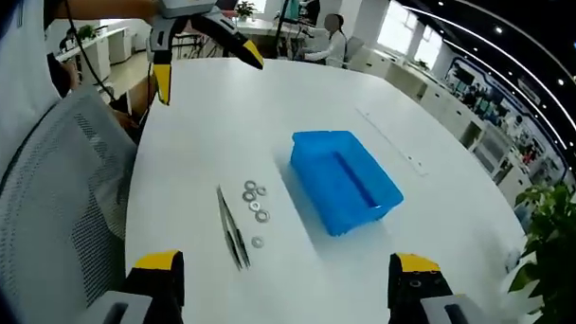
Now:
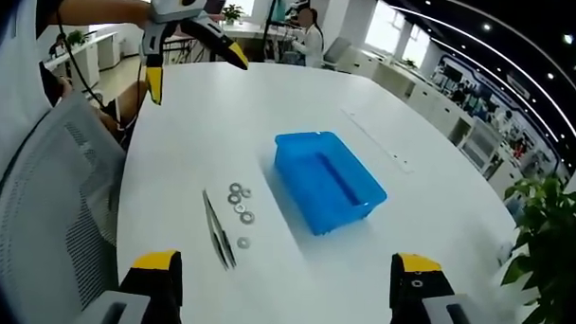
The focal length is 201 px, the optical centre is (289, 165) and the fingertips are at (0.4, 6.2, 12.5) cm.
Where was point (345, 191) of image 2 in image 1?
[361, 192]
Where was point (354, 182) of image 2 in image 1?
[371, 182]
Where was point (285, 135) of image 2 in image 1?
[302, 133]
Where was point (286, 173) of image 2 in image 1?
[302, 172]
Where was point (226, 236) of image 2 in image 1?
[240, 234]
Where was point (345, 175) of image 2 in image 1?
[361, 175]
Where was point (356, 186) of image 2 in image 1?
[373, 186]
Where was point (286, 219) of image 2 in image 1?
[302, 218]
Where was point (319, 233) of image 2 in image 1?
[335, 234]
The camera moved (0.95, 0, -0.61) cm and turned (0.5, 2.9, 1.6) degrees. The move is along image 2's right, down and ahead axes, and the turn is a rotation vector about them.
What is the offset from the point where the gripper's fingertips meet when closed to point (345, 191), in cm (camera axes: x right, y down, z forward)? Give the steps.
In image 1: (361, 192)
Lens distortion: small
Without the rotation = (361, 192) rotated by (-0.5, -2.9, -1.6) degrees = (351, 191)
Disparity in x = 351 - 345 = 6 px, too small to triangulate
Depth: about 33.1 cm
Right of the camera: about 9.5 cm
Down from the camera: about 4.5 cm
Offset = (right, down, depth) - fingertips = (9.5, 4.5, 33.1) - (0.4, 6.2, 12.5) = (9.1, -1.7, 20.6) cm
Would the fingertips close on that exact spot? no
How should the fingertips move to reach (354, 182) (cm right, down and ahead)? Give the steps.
In image 1: (371, 182)
Lens distortion: small
Without the rotation = (371, 182) rotated by (-0.5, -2.9, -1.6) degrees = (360, 181)
Disparity in x = 360 - 354 = 6 px, too small to triangulate
Depth: about 32.7 cm
Right of the camera: about 11.1 cm
Down from the camera: about 2.9 cm
Offset = (right, down, depth) - fingertips = (11.1, 2.9, 32.7) - (0.4, 6.2, 12.5) = (10.7, -3.3, 20.2) cm
Would the fingertips close on that exact spot? no
